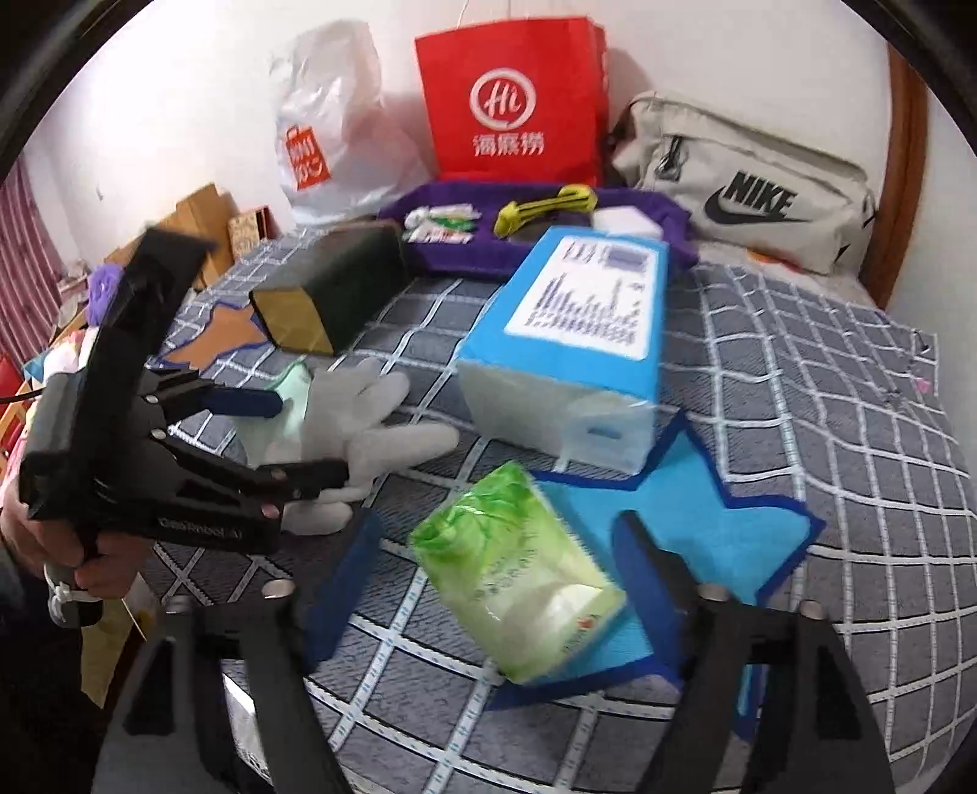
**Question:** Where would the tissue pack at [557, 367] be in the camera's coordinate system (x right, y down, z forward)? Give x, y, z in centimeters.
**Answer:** (2.5, -1.9, 14.9)

